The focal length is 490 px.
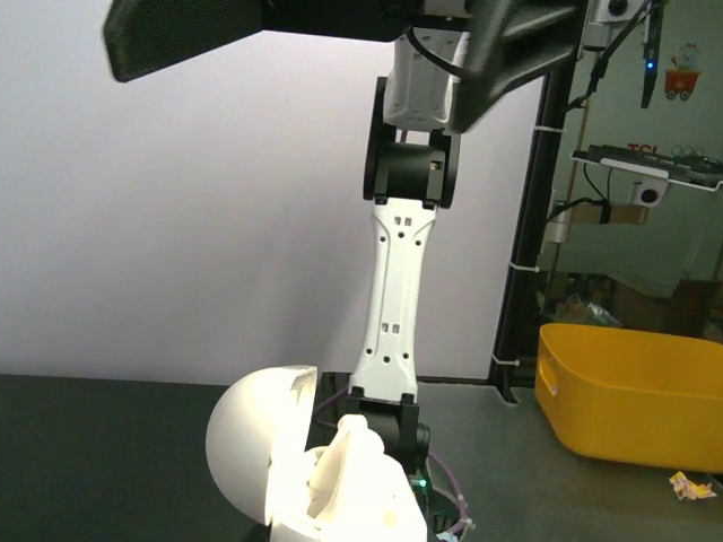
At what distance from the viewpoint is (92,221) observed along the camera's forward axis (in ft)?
2.31

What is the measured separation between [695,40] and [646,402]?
97.85 inches

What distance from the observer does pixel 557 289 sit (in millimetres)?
2906

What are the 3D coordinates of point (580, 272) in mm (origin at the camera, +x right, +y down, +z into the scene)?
(1254, 10, 2873)

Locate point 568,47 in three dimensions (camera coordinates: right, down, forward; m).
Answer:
(0.056, -0.061, 0.136)

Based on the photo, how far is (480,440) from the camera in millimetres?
671

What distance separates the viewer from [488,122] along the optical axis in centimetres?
72.1

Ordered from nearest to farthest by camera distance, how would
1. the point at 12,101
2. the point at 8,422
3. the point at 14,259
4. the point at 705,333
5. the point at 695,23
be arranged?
the point at 8,422 → the point at 12,101 → the point at 14,259 → the point at 695,23 → the point at 705,333

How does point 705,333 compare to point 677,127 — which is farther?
point 705,333

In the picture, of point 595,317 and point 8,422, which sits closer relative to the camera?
point 8,422

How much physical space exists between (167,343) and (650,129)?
258.2cm

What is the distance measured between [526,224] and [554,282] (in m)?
2.31

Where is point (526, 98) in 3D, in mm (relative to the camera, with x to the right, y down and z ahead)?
(236, -247, 714)

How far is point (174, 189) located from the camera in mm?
705

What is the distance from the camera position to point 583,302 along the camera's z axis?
2937mm

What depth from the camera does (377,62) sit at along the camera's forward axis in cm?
68.5

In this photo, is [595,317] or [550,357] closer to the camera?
[550,357]

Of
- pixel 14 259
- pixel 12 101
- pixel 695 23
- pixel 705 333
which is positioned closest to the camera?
pixel 12 101

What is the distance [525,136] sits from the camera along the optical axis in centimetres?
72.9

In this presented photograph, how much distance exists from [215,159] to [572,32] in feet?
2.07

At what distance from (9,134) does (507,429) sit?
81.3 cm

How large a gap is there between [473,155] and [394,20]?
1.969ft

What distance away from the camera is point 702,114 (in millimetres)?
2482
